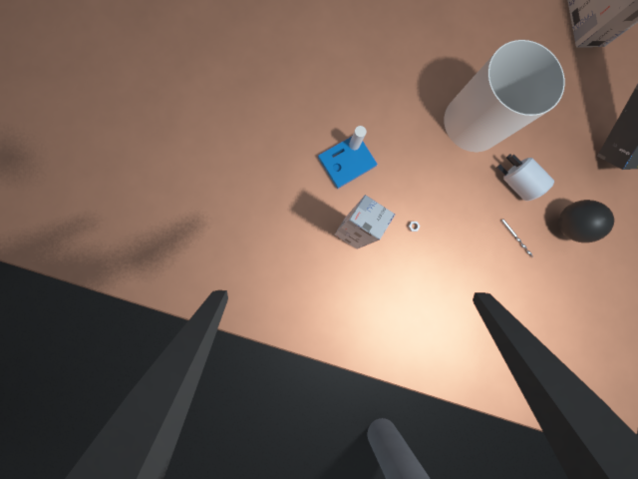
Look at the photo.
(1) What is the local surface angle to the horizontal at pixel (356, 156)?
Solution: Approx. 0°
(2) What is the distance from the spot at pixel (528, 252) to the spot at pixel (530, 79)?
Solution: Approx. 221 mm
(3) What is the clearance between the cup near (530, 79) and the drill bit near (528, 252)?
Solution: Approx. 99 mm
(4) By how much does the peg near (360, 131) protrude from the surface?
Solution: Approx. 41 mm
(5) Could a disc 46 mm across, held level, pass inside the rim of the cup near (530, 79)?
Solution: Yes
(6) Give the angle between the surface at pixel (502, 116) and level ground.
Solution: Approx. 90°
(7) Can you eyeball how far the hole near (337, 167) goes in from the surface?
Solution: Approx. 6 mm
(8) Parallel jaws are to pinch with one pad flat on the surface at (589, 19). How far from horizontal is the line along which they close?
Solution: Approx. 0°
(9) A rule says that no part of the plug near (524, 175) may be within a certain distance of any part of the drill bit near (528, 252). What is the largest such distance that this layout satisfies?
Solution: Approx. 37 mm
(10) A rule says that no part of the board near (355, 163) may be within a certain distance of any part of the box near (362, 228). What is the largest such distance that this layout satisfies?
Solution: Approx. 38 mm
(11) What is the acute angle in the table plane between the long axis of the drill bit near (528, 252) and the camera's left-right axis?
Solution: Approx. 52°
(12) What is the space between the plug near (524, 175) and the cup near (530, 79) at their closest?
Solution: Approx. 22 mm
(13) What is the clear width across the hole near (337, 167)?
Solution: Approx. 11 mm
